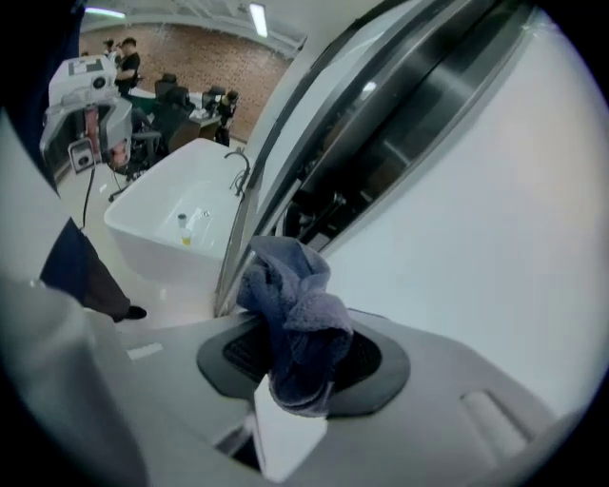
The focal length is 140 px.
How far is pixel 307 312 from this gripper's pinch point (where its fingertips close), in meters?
0.033

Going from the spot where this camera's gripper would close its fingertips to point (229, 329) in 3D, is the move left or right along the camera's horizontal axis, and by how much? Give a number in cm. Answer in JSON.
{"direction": "left", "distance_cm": 3.4}

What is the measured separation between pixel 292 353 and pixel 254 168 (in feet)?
6.426

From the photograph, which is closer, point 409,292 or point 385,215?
point 409,292

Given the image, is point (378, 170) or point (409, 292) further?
point (378, 170)

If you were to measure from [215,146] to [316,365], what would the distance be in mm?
1956

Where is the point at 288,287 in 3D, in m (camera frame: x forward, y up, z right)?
(0.091, -0.032, -0.011)

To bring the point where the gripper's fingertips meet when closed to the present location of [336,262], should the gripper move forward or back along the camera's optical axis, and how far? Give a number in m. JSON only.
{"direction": "forward", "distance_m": 0.063}

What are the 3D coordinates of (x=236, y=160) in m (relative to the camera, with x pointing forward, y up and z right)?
(1.382, 0.882, -0.761)

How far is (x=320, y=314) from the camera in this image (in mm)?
75

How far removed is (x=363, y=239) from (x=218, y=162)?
1.769 m

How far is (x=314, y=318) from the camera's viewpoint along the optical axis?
74mm

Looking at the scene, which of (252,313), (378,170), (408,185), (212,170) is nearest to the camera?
(252,313)

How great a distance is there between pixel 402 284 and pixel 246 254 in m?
0.342

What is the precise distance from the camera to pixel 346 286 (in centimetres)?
14.7

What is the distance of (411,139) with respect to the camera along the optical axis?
0.330 feet

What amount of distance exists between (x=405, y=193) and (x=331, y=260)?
0.364 feet

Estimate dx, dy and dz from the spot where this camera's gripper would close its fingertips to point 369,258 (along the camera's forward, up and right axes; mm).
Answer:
(27, 35, 71)

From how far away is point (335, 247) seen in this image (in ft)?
0.563

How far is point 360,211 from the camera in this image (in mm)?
143

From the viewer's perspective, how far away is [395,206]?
12.1cm

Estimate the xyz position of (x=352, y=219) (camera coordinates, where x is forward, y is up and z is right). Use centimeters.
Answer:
(14.9, 2.2, 5.1)

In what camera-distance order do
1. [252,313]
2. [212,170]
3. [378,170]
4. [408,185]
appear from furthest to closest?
[212,170] > [378,170] > [408,185] > [252,313]

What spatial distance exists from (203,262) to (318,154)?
0.779 meters

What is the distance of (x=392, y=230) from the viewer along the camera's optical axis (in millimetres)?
119

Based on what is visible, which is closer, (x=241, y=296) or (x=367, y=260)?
(x=241, y=296)

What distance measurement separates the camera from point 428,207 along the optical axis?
0.310 ft
